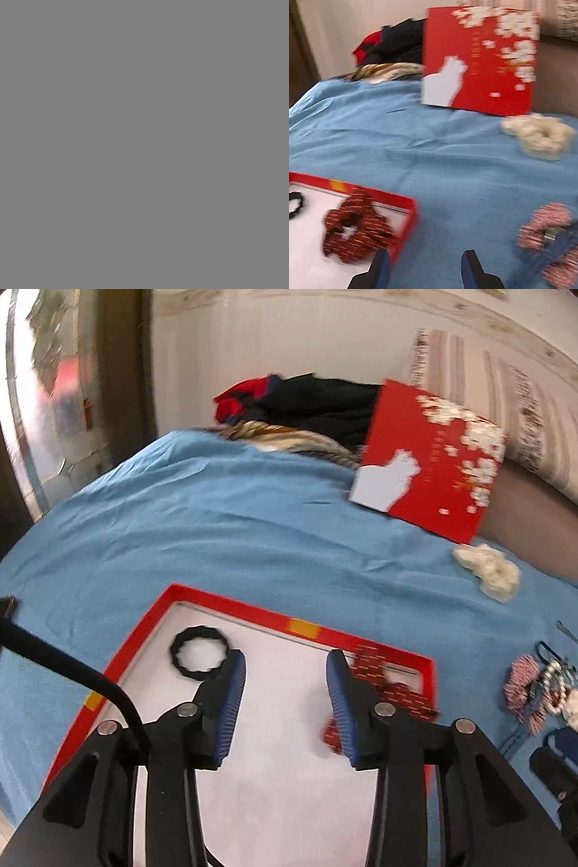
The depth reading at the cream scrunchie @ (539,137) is 13.3 inches.
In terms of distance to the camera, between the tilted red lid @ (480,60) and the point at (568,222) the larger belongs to the tilted red lid @ (480,60).
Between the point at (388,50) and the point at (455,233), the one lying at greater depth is the point at (388,50).
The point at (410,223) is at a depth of 9.4 inches.
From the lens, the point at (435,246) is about 8.9 inches away.
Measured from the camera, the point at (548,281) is 6.9 inches away.
